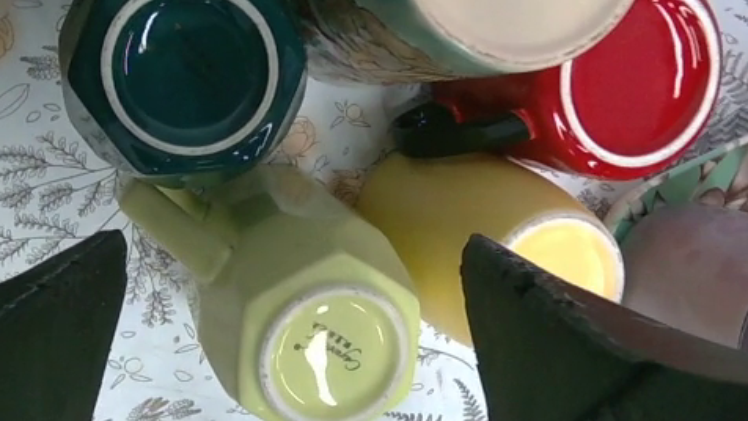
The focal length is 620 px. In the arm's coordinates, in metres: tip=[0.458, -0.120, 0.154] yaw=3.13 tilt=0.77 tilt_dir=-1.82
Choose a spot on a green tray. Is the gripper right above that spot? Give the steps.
Green tray: pixel (723, 176)
Spot straight below the gripper: (245, 193)
Gap right in the picture ≈ 0.278 m
Gap up in the picture ≈ -0.008 m, ignoring height (the point only appears above the landing spot because of the viewpoint)
Picture right, in the arm's axes = (cos(yaw), sin(yaw)) = (cos(3.13), sin(3.13)) = (-1.000, 0.012)
Picture up, in the arm's axes = (-sin(yaw), cos(yaw)) = (-0.012, -1.000)
Move = gap right * picture right + gap up * picture up = 0.278 * (-1.000, 0.012) + (-0.008) * (-0.012, -1.000) = (-0.278, 0.011) m
Goal = tip + move = (0.458, -0.120) + (-0.278, 0.011) = (0.180, -0.109) m
Distance to move = sqrt((-0.278)^2 + 0.011^2) = 0.278 m
Lined up (within 0.02 m)? 0.278 >= 0.02, so no
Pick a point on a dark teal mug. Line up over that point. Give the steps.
Dark teal mug: pixel (181, 54)
Spot straight below the gripper: (245, 193)
Gap right in the picture ≈ -0.025 m
Gap up in the picture ≈ 0.047 m
Picture right, in the arm's axes = (cos(yaw), sin(yaw)) = (cos(3.13), sin(3.13)) = (-1.000, 0.012)
Picture up, in the arm's axes = (-sin(yaw), cos(yaw)) = (-0.012, -1.000)
Move = gap right * picture right + gap up * picture up = -0.025 * (-1.000, 0.012) + 0.047 * (-0.012, -1.000) = (0.024, -0.047) m
Goal = tip + move = (0.458, -0.120) + (0.024, -0.047) = (0.482, -0.167) m
Distance to move = sqrt(0.024^2 + (-0.047)^2) = 0.053 m
Lined up to begin with (within 0.02 m)? 0.053 >= 0.02, so no
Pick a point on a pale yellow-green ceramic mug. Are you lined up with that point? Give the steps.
Pale yellow-green ceramic mug: pixel (429, 206)
Spot straight below the gripper: (245, 193)
Gap right in the picture ≈ 0.071 m
Gap up in the picture ≈ -0.007 m
Picture right, in the arm's axes = (cos(yaw), sin(yaw)) = (cos(3.13), sin(3.13)) = (-1.000, 0.012)
Picture up, in the arm's axes = (-sin(yaw), cos(yaw)) = (-0.012, -1.000)
Move = gap right * picture right + gap up * picture up = 0.071 * (-1.000, 0.012) + (-0.007) * (-0.012, -1.000) = (-0.071, 0.008) m
Goal = tip + move = (0.458, -0.120) + (-0.071, 0.008) = (0.387, -0.112) m
Distance to move = sqrt((-0.071)^2 + 0.008^2) = 0.071 m
Lined up (within 0.02 m)? 0.071 >= 0.02, so no
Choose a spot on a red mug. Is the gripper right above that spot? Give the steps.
Red mug: pixel (615, 113)
Spot straight below the gripper: (245, 193)
Gap right in the picture ≈ 0.133 m
Gap up in the picture ≈ 0.031 m
Picture right, in the arm's axes = (cos(yaw), sin(yaw)) = (cos(3.13), sin(3.13)) = (-1.000, 0.012)
Picture up, in the arm's axes = (-sin(yaw), cos(yaw)) = (-0.012, -1.000)
Move = gap right * picture right + gap up * picture up = 0.133 * (-1.000, 0.012) + 0.031 * (-0.012, -1.000) = (-0.133, -0.029) m
Goal = tip + move = (0.458, -0.120) + (-0.133, -0.029) = (0.325, -0.149) m
Distance to move = sqrt((-0.133)^2 + (-0.029)^2) = 0.136 m
Lined up (within 0.02 m)? 0.136 >= 0.02, so no
